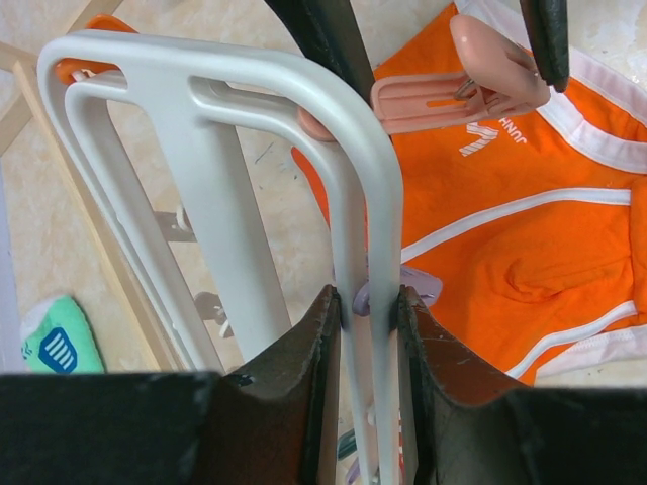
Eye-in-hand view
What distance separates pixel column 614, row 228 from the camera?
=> The camera is 235 mm from pixel column 614, row 228.
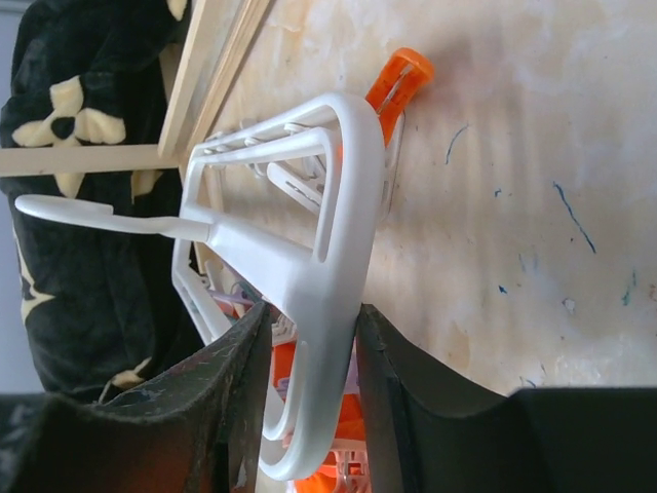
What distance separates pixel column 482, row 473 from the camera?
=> The camera is 45 mm from pixel column 482, row 473.
